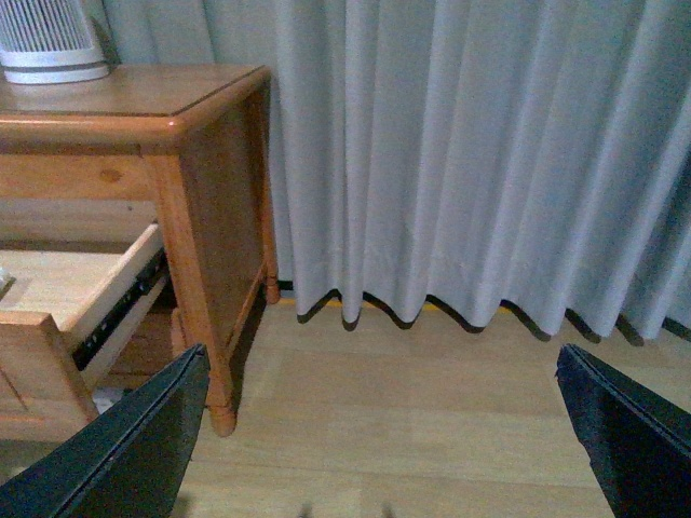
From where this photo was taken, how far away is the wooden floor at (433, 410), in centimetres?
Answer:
75.4 centimetres.
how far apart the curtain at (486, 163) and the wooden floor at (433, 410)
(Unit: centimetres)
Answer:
44.8 centimetres.
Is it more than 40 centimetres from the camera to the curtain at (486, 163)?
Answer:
Yep.
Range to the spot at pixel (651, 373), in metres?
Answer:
0.850 metres.
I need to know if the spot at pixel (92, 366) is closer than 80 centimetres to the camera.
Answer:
Yep.
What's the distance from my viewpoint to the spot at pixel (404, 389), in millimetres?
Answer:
799 millimetres.
